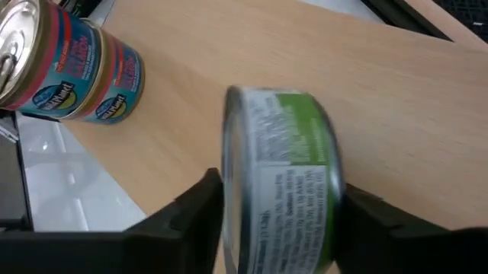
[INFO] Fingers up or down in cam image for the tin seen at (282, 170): up
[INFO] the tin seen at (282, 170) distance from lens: 3 in
